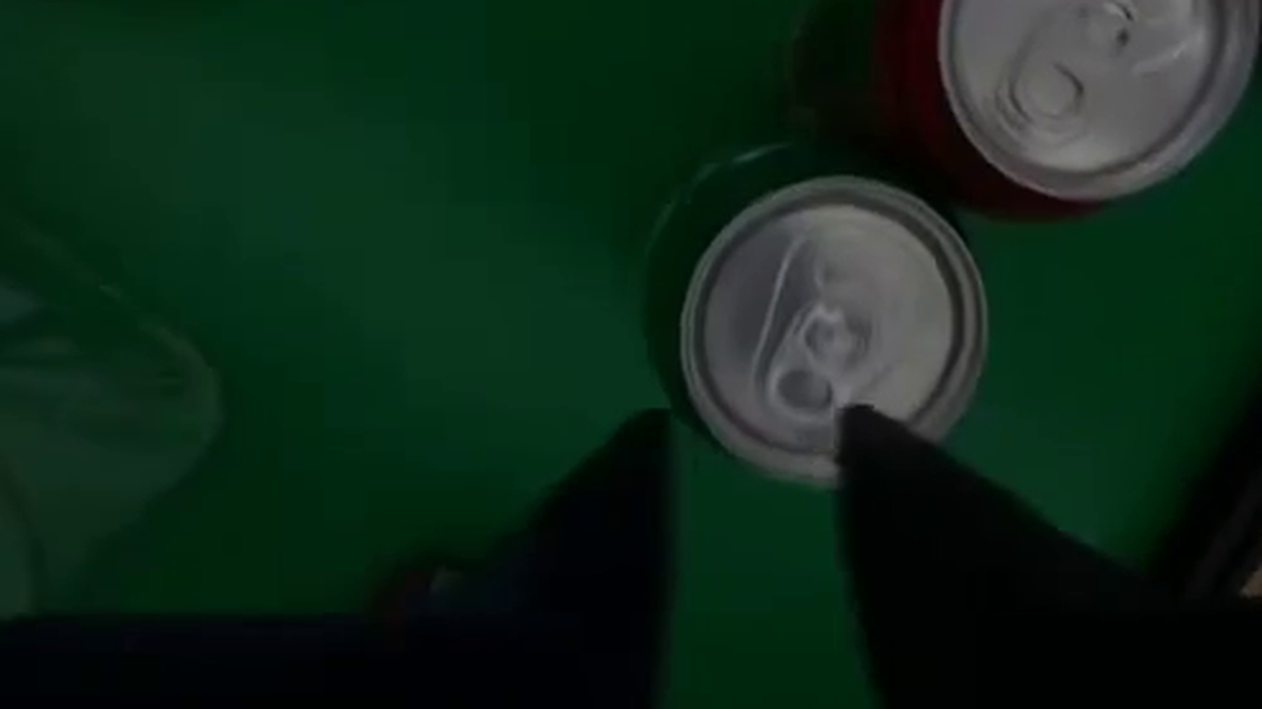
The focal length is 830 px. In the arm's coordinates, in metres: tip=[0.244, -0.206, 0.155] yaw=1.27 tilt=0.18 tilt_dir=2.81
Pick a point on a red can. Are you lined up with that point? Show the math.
Red can: pixel (1061, 24)
Where the gripper would land: (711, 359)
Offset right in the image ≈ 0.060 m
Offset up in the image ≈ 0.060 m
Image right, in the arm's axes = (cos(yaw), sin(yaw)) = (cos(1.27), sin(1.27)) = (0.296, 0.955)
Image up, in the arm's axes = (-sin(yaw), cos(yaw)) = (-0.955, 0.296)
Move = offset right × image right + offset up × image up = 0.060 × (0.296, 0.955) + 0.060 × (-0.955, 0.296) = (-0.040, 0.075) m
Goal = tip + move = (0.244, -0.206) + (-0.040, 0.075) = (0.204, -0.131) m
Distance to move = √((-0.040)² + 0.075²) = 0.085 m
Lined up (within 0.02 m)? 0.085 ≥ 0.02, so no
